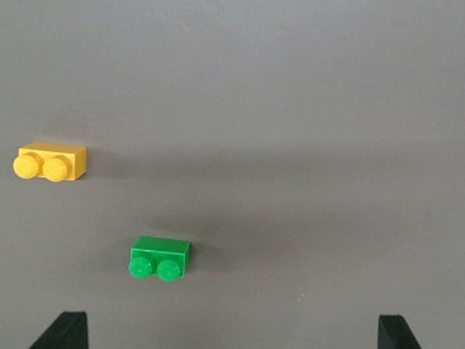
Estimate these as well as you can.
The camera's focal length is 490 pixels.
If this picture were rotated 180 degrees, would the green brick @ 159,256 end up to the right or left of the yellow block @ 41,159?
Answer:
Left
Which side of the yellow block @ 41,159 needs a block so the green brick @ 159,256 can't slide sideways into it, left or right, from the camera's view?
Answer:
Right
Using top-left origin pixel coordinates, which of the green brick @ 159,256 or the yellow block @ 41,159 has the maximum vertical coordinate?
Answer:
The green brick
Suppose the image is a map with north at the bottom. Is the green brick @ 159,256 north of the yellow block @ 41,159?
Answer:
Yes
